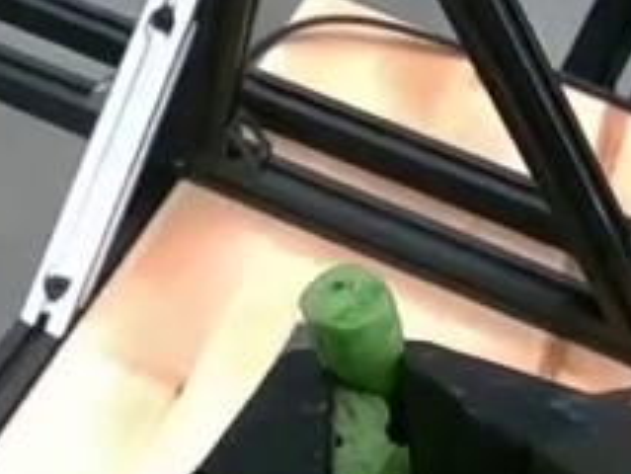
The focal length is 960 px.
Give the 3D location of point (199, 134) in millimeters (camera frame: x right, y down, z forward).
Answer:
(-54, -47, 436)

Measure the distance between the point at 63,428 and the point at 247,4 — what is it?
0.183m

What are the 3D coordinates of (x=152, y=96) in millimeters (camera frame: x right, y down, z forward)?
(-67, -58, 388)

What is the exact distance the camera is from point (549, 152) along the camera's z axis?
37.6 centimetres

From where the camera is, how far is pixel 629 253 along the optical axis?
400 millimetres

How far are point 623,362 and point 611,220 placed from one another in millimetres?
77

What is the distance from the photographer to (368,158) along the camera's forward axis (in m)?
0.475

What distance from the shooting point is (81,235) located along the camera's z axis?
0.391 m

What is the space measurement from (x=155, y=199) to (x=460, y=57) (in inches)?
8.58

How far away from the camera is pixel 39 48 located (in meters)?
0.492

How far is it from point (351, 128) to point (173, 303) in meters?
0.133

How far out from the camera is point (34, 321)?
387 millimetres

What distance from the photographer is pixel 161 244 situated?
16.94 inches

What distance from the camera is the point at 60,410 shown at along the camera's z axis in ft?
1.197

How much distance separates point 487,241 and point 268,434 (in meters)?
0.392

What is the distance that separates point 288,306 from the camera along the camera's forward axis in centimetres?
42.1

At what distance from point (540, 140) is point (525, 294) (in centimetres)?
9.0

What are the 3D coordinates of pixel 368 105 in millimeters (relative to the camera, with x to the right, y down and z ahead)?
(28, -71, 519)
